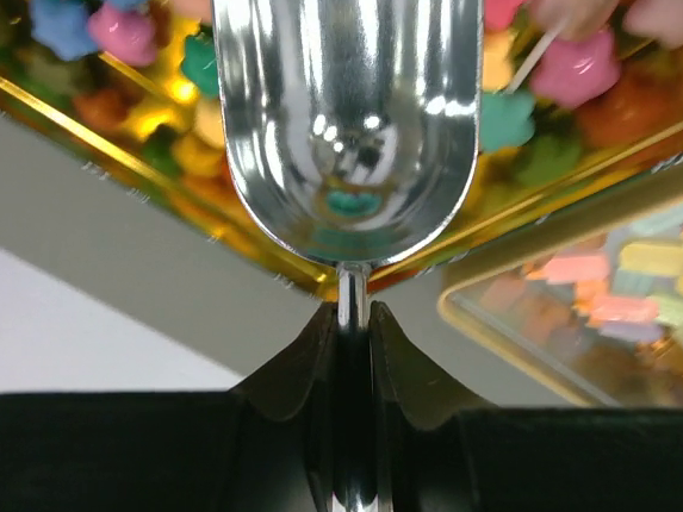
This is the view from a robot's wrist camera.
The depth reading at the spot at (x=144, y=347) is four hundred sixty-one millimetres.
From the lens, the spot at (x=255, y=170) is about one hundred thirty-three millimetres away.
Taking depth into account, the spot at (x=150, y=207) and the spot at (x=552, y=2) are two hundred thirty-seven millimetres apart.
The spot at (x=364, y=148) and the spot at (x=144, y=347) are four hundred six millimetres apart.
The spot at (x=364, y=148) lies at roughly one hundred twenty-eight millimetres from the camera.
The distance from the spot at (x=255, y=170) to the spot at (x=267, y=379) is sixty-eight millimetres.
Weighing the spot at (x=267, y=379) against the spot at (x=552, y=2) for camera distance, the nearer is the spot at (x=267, y=379).
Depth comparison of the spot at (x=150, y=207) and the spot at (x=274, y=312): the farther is the spot at (x=274, y=312).
